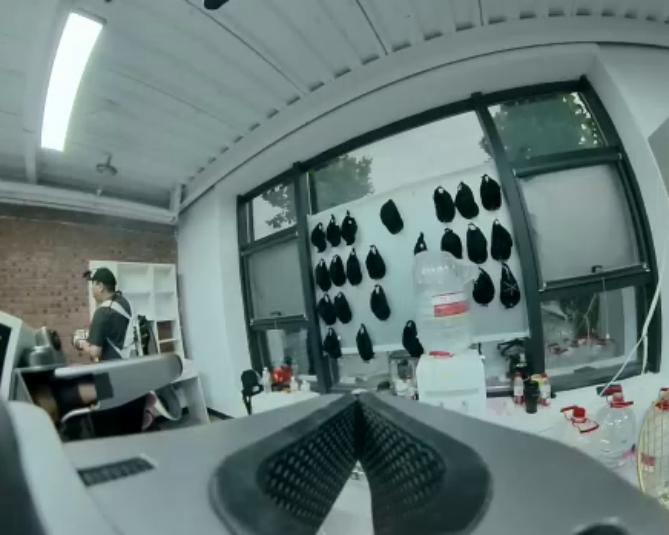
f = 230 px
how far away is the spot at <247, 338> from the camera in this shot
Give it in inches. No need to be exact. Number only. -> 95
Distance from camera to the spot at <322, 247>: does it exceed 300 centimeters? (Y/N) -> N
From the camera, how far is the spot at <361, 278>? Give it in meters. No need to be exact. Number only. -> 1.84
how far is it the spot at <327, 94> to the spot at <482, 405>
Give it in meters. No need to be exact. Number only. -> 2.27
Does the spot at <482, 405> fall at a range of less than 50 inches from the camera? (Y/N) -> Y
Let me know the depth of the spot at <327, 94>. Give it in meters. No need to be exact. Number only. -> 1.62
